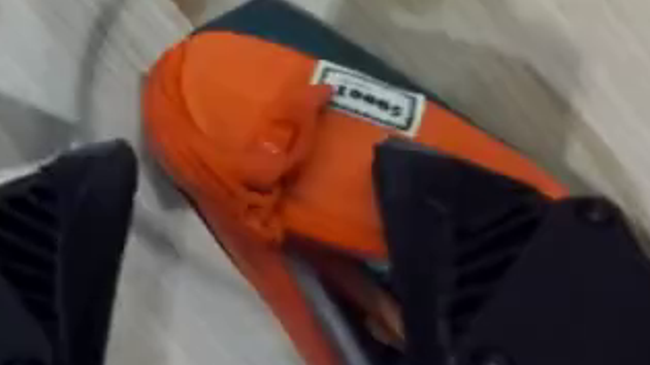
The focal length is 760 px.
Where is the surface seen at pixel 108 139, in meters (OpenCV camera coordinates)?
(-0.087, -0.017, 0.296)

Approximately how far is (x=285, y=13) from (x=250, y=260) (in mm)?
98

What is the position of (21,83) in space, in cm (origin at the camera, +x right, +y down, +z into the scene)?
(-12.1, -3.9, 29.0)

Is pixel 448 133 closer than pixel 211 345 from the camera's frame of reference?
Yes

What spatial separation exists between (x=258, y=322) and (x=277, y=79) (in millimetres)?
123

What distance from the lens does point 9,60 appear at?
28.7cm

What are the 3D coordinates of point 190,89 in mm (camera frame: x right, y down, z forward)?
(-41, -29, 228)

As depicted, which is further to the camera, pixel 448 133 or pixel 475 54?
pixel 475 54

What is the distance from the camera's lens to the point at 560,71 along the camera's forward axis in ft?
0.93

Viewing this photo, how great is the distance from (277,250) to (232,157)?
0.03m

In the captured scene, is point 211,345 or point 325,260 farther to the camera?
point 211,345

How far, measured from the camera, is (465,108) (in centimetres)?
28.8

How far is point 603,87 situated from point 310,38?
0.11m

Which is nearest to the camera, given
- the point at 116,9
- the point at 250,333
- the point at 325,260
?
the point at 325,260

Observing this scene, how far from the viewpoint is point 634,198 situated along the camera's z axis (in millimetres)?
298

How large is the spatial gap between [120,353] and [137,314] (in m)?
0.02

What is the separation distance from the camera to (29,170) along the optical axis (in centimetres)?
30.2

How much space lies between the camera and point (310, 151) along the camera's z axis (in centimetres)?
21.7

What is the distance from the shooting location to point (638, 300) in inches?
5.07

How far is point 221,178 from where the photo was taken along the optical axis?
207 mm

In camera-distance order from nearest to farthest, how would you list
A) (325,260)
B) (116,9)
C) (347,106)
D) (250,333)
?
(325,260) < (347,106) < (116,9) < (250,333)

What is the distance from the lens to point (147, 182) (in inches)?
11.90
